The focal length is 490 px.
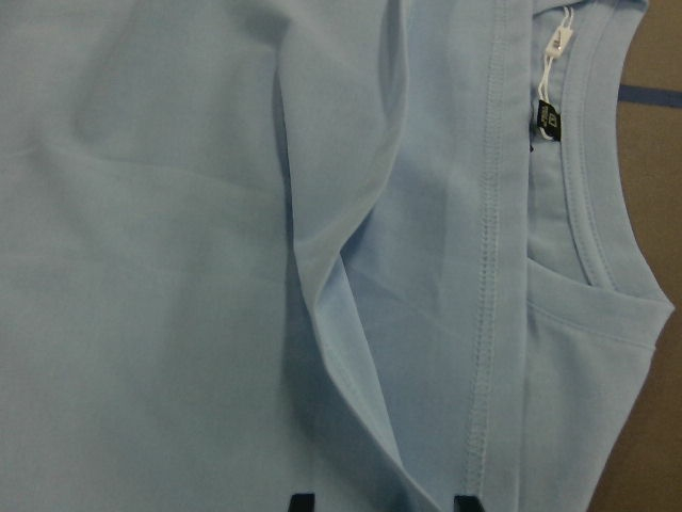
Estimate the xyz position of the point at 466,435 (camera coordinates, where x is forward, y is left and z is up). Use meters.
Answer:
(0.182, -0.046, -0.067)

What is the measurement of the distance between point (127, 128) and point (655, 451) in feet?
0.884

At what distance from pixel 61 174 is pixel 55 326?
0.079 metres

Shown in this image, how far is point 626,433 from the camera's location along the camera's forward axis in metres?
0.178

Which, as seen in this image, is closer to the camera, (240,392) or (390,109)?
(240,392)

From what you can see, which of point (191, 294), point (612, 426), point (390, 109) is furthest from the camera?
point (390, 109)

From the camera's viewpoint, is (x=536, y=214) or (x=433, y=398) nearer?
(x=433, y=398)

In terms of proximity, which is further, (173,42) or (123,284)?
(173,42)

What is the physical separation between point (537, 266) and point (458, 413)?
69mm

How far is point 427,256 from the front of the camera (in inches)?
8.17

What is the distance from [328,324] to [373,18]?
0.169 meters

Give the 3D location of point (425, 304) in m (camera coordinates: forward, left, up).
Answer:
(0.201, -0.034, -0.020)

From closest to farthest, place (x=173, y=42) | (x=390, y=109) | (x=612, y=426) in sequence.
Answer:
(x=612, y=426), (x=390, y=109), (x=173, y=42)

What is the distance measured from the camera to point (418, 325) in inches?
7.78

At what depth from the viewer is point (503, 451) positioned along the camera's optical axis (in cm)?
17.8

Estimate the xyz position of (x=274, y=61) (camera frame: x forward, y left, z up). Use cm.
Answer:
(25.9, 3.6, 10.1)

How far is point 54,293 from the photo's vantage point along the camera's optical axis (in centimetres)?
21.8

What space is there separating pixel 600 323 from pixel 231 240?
0.513ft

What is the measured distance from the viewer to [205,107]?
0.251m

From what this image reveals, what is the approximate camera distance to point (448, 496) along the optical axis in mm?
175

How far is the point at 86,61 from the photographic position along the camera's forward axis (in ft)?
0.889

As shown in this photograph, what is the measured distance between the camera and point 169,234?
0.224m

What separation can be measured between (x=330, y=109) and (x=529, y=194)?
10.2 cm
